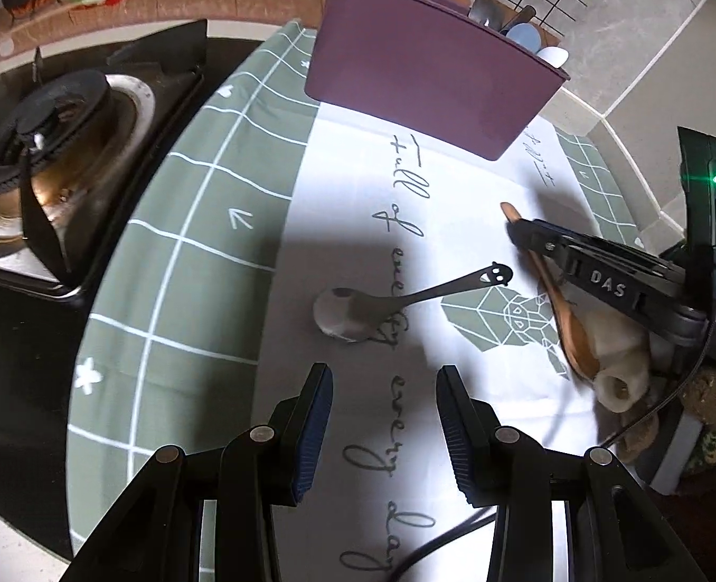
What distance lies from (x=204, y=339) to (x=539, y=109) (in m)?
0.275

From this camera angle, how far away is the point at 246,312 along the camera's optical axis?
0.143m

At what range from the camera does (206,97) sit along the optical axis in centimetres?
18.2

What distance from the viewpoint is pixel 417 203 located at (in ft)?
0.671

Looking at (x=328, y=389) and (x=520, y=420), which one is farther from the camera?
(x=520, y=420)

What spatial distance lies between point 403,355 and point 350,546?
0.096 meters

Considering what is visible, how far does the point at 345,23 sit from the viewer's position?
0.537 ft

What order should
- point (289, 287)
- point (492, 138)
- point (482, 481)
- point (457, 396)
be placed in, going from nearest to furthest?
1. point (482, 481)
2. point (457, 396)
3. point (289, 287)
4. point (492, 138)

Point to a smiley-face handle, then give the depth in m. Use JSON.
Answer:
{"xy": [492, 274], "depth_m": 0.196}

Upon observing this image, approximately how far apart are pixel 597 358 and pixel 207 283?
0.237 meters

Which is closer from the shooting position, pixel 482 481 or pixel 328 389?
pixel 482 481

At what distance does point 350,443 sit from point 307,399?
2.03 inches

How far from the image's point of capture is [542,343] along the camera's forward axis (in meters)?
0.186

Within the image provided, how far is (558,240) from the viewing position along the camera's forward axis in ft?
0.545

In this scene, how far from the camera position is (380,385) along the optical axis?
14.7 centimetres

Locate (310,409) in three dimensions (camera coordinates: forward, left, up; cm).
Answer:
(9.0, 1.4, -3.5)

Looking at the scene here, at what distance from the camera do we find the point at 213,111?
168 millimetres

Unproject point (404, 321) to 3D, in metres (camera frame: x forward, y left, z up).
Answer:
(0.165, -0.024, -0.016)
